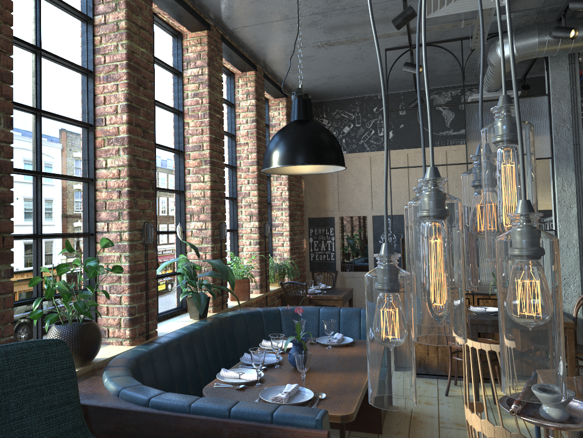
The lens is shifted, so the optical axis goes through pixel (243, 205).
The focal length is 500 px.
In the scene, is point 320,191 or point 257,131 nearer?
point 257,131

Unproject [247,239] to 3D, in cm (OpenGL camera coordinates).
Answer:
(4, -36, -537)

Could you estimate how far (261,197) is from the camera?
17.9 ft

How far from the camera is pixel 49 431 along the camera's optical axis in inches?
73.5

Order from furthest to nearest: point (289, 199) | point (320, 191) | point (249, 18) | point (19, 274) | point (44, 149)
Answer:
1. point (320, 191)
2. point (289, 199)
3. point (249, 18)
4. point (44, 149)
5. point (19, 274)

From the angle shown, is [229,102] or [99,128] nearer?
[99,128]

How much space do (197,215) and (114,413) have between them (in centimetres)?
232

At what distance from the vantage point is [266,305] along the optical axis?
5.45 m

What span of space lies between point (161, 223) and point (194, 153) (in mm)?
690

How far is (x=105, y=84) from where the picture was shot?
316cm

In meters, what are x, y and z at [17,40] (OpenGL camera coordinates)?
(-1.18, 0.86, -2.61)

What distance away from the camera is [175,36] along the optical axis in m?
4.32

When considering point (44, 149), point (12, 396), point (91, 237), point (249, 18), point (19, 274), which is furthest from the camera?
point (249, 18)

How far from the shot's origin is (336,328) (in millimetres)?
4136

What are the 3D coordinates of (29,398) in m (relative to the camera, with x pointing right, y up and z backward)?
(-0.79, -0.71, -1.85)

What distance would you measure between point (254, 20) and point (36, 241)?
2.75 metres

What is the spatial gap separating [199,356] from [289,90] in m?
4.21

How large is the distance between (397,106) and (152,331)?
16.3 ft

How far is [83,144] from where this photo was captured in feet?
10.2

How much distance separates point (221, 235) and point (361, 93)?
3.64 m

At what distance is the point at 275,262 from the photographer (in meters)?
6.52

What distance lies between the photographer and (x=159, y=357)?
2973 mm

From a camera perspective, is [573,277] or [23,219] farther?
[573,277]
